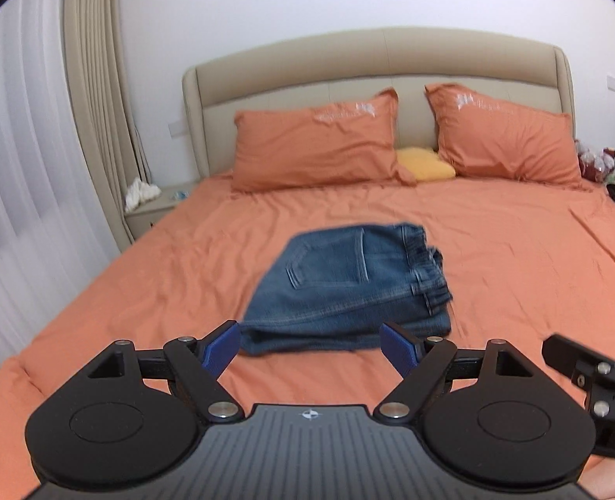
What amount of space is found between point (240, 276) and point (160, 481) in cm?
56.8

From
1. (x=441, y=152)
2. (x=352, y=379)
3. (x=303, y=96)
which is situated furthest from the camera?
(x=303, y=96)

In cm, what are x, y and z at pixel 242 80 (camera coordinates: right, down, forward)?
(-29.1, -76.2, 113.4)

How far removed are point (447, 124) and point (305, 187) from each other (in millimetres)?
589

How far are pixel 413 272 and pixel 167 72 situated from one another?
5.081 ft

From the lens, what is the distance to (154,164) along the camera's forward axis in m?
1.529

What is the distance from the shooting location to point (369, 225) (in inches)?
20.15

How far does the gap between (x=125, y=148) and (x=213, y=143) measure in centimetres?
56.4

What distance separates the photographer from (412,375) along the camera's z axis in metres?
0.073

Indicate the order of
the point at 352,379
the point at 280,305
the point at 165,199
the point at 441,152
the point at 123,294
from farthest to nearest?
the point at 165,199 > the point at 441,152 > the point at 123,294 > the point at 280,305 > the point at 352,379

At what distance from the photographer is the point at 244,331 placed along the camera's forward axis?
1.292 ft

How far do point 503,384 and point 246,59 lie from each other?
4.582ft

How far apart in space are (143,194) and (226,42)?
2.923 feet

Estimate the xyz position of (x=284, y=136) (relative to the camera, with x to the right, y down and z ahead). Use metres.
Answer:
(-0.082, -0.408, 0.996)

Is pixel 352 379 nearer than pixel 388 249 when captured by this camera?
Yes

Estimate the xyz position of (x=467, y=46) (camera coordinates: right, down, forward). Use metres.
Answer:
(0.672, -0.864, 0.871)

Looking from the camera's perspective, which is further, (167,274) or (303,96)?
(303,96)

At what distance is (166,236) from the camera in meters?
0.836

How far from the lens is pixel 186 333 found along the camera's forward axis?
44.9 centimetres

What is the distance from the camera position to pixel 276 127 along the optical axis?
3.345 ft

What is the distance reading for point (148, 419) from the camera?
0.051m

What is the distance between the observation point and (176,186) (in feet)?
5.023

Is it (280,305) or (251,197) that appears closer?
(280,305)
